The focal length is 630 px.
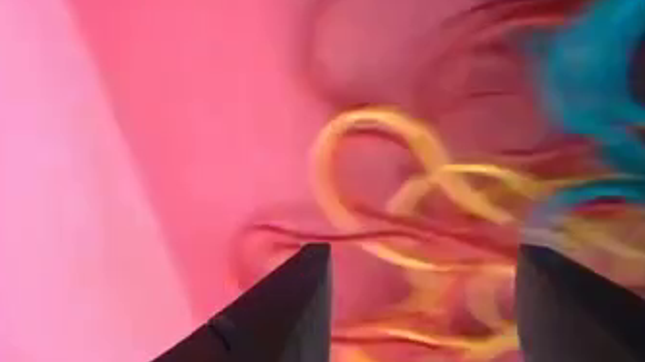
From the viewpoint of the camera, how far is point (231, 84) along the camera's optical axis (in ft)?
0.55

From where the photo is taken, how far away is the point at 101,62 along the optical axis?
174 millimetres

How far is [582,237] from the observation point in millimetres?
157

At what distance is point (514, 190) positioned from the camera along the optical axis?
6.19 inches

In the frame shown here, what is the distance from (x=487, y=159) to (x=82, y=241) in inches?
5.18

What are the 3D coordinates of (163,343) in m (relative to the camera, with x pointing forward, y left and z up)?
(0.223, 0.054, -0.056)

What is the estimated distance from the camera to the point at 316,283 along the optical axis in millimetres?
89

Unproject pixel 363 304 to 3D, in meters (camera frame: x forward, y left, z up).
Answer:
(0.188, -0.013, -0.037)

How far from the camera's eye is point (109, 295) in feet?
0.71

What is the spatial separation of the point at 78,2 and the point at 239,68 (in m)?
0.04

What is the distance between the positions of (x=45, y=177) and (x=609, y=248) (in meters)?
0.17

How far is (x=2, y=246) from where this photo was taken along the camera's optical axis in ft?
0.72

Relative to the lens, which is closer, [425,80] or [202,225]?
[425,80]

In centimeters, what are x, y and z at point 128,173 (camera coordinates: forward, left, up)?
(18.9, 5.6, 0.2)

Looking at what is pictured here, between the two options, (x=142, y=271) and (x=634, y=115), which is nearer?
(x=634, y=115)

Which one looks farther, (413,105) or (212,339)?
(413,105)

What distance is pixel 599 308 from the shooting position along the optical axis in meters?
0.08

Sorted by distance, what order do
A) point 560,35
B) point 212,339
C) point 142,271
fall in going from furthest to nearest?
point 142,271 > point 560,35 > point 212,339

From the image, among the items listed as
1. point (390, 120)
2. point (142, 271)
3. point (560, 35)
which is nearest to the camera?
point (560, 35)

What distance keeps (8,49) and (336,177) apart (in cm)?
9.7

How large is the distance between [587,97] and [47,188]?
0.523ft

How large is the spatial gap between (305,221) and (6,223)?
0.10 m

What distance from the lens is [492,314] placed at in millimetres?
177
